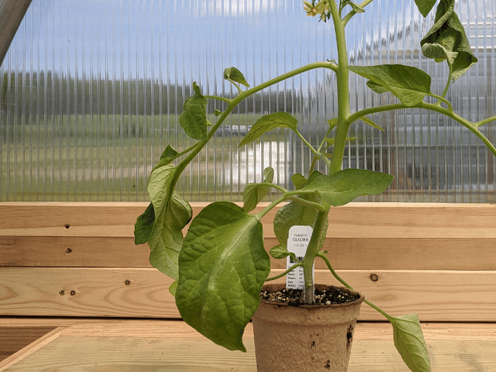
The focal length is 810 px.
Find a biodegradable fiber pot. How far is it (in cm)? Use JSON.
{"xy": [303, 354], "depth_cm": 69.6}
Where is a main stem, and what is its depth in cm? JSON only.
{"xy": [340, 91], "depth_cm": 72.0}
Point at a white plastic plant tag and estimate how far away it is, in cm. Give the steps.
Location: (299, 251)
Edges: (294, 288), (300, 225)
Apparent size = sqrt((300 - 294)^2 + (288 - 225)^2) = 63 px
True size: about 6.1 cm
Distance from the camera = focal length * true size / apparent size = 810 * 6.1 / 63 = 78.4 cm
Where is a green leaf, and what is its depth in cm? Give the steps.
Location: (221, 274)
Edges: (217, 344), (227, 202)
Apparent size = sqrt((227 - 217)^2 + (344 - 202)^2) = 142 px
True size: about 10.7 cm
Distance from the camera = focal length * true size / apparent size = 810 * 10.7 / 142 = 61.0 cm
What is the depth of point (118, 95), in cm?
101.6
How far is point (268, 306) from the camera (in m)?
0.698
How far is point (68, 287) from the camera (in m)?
0.978
